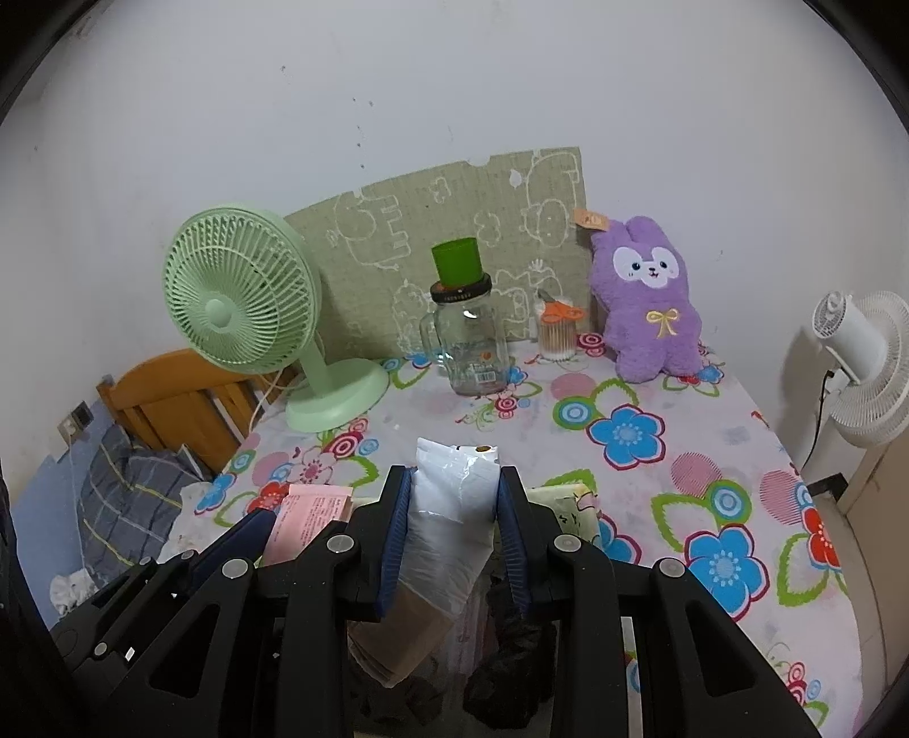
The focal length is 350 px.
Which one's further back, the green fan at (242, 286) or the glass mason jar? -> Out of the green fan at (242, 286) and the glass mason jar, the one further from the camera is the glass mason jar.
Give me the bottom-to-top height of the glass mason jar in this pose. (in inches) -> As it sits, the glass mason jar is 5.2 in tall.
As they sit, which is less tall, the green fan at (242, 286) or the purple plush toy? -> Of the green fan at (242, 286) and the purple plush toy, the purple plush toy is less tall.
